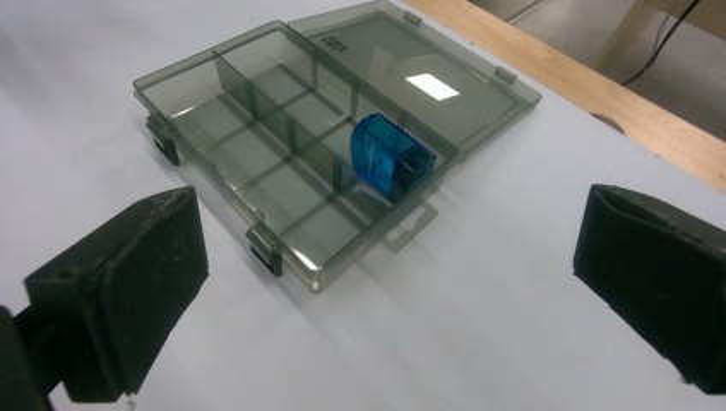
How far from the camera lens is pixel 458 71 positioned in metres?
0.360

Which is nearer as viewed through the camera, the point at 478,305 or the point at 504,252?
the point at 478,305

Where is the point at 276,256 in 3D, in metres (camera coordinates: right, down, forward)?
(-0.050, 0.029, 0.215)

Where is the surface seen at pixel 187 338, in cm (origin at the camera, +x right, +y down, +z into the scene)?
(-9.8, 7.5, 20.8)

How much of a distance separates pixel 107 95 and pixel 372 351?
299 millimetres

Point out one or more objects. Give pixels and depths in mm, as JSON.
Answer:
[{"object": "box", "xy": [249, 163], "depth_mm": 280}]

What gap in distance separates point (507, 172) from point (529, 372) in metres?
0.152

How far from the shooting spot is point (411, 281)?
0.240 metres

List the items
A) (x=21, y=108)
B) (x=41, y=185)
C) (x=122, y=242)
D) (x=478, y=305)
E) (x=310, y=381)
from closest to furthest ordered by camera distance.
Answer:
(x=122, y=242) → (x=310, y=381) → (x=478, y=305) → (x=41, y=185) → (x=21, y=108)

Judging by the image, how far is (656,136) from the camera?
1.178ft

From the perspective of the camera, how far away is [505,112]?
329mm

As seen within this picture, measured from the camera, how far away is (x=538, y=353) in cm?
21.9

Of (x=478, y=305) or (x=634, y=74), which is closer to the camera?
(x=478, y=305)

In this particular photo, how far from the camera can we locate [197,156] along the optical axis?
0.776 ft

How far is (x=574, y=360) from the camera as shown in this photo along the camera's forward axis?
0.714 ft

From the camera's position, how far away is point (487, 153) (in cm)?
30.8

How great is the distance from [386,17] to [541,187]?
9.50 inches

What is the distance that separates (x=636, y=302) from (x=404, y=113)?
22.3cm
